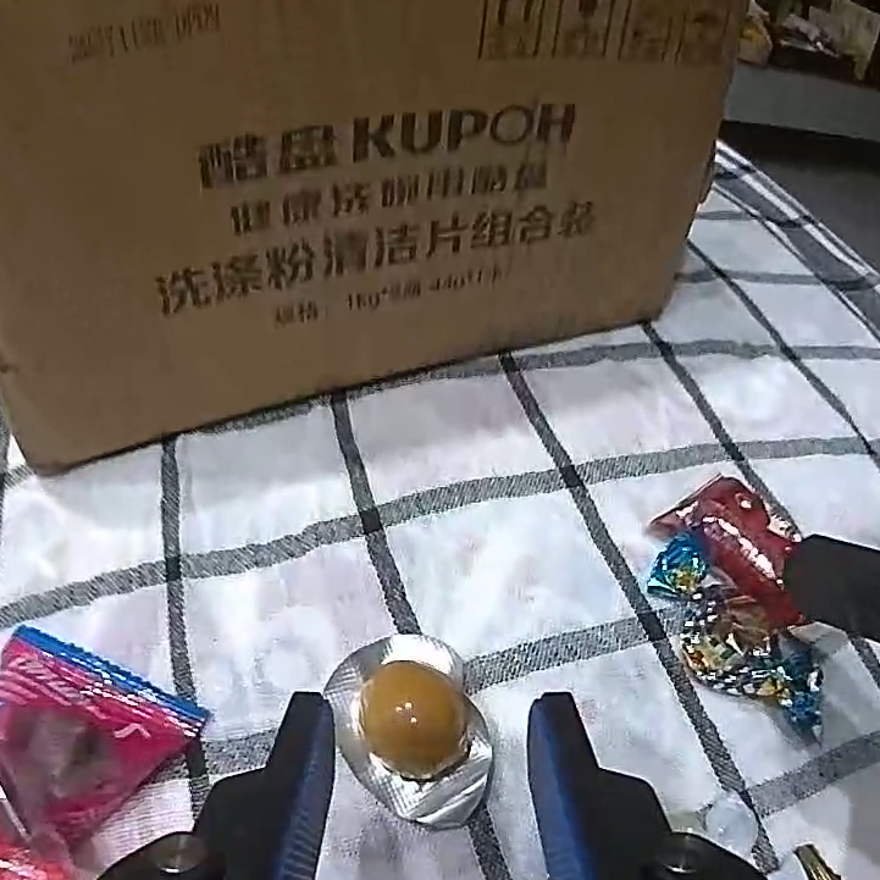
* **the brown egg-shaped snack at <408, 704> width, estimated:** 1.0 in
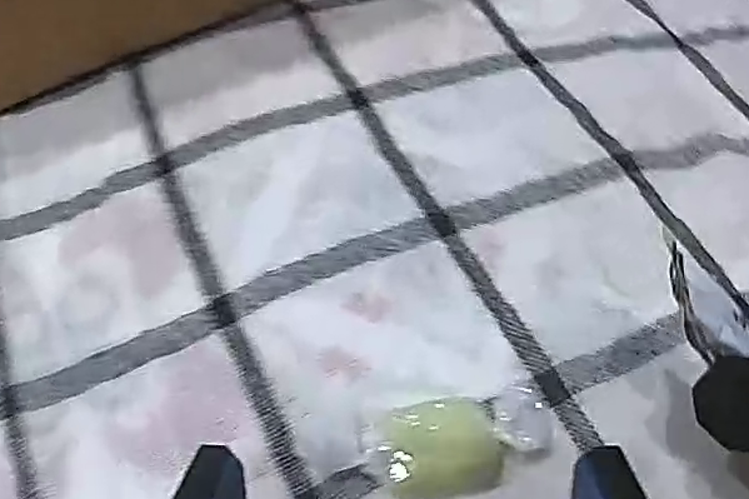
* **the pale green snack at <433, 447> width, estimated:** 1.0 in
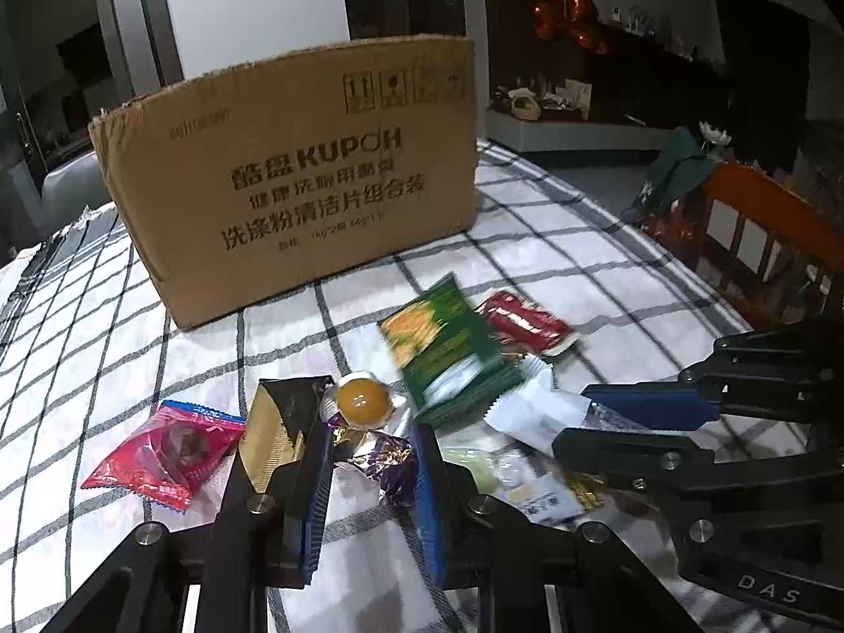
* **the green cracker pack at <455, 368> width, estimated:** 1.8 in
